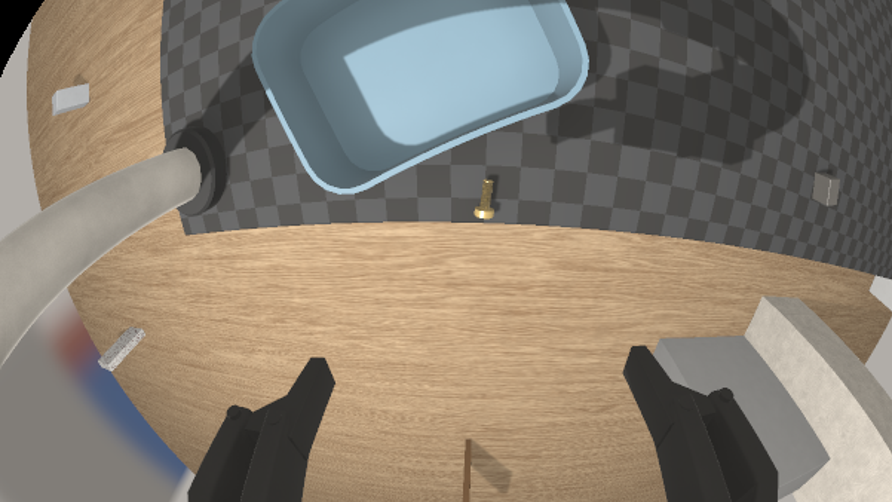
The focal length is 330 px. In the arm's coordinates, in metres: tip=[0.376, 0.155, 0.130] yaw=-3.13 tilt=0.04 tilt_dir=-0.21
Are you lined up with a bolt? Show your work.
Bolt: pixel (486, 201)
Going straight down, the gripper lands at: (480, 204)
Gap right in the image ≈ 0.004 m
Gap up in the image ≈ 0.005 m
Image right, in the arm's axes = (cos(yaw), sin(yaw)) = (cos(-3.13), sin(-3.13)) = (-1.000, -0.012)
Image up, in the arm's axes = (-sin(yaw), cos(yaw)) = (0.012, -1.000)
Move = gap right × image right + gap up × image up = 0.004 × (-1.000, -0.012) + 0.005 × (0.012, -1.000) = (-0.004, -0.005) m
New position = tip + move = (0.376, 0.155) + (-0.004, -0.005) = (0.372, 0.150) m
Length of the move = √((-0.004)² + (-0.005)²) = 0.006 m
Lined up (within 0.02 m)? 0.006 < 0.02, so yes
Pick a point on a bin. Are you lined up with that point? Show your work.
Bin: pixel (416, 54)
Going straight down, the gripper lands at: (480, 204)
Gap right in the image ≈ -0.043 m
Gap up in the image ≈ 0.122 m
Image right, in the arm's axes = (cos(yaw), sin(yaw)) = (cos(-3.13), sin(-3.13)) = (-1.000, -0.012)
Image up, in the arm's axes = (-sin(yaw), cos(yaw)) = (0.012, -1.000)
Move = gap right × image right + gap up × image up = -0.043 × (-1.000, -0.012) + 0.122 × (0.012, -1.000) = (0.044, -0.121) m
New position = tip + move = (0.376, 0.155) + (0.044, -0.121) = (0.420, 0.034) m
Length of the move = √(0.044² + (-0.121)²) = 0.129 m
Lined up (within 0.02 m)? 0.129 ≥ 0.02, so no
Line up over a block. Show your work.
Block: pixel (822, 189)
Going straight down, the gripper lands at: (480, 204)
Gap right in the image ≈ 0.383 m
Gap up in the image ≈ 0.056 m
Image right, in the arm's axes = (cos(yaw), sin(yaw)) = (cos(-3.13), sin(-3.13)) = (-1.000, -0.012)
Image up, in the arm's axes = (-sin(yaw), cos(yaw)) = (0.012, -1.000)
Move = gap right × image right + gap up × image up = 0.383 × (-1.000, -0.012) + 0.056 × (0.012, -1.000) = (-0.382, -0.061) m
New position = tip + move = (0.376, 0.155) + (-0.382, -0.061) = (-0.006, 0.094) m
Length of the move = √((-0.382)² + (-0.061)²) = 0.387 m
Lined up already (within 0.02 m)? 0.387 ≥ 0.02, so no
